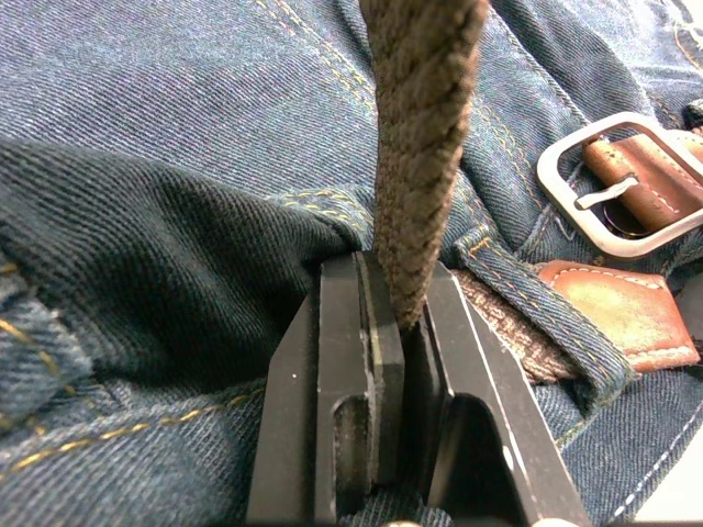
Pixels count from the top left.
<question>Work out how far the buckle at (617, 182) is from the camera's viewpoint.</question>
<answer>It's 11.9 cm away.</answer>
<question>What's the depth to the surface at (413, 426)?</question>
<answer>It's 6.4 cm away.</answer>
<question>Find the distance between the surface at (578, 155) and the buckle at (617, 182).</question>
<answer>~1.5 cm</answer>
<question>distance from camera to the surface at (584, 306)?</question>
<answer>Estimated at 9.8 cm.</answer>
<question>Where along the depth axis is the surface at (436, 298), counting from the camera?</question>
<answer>6.9 cm or so.</answer>
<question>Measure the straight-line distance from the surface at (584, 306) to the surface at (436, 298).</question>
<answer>Best guess: 5.1 cm.</answer>
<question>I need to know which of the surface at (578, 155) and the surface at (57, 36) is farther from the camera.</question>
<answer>The surface at (578, 155) is deeper.</answer>
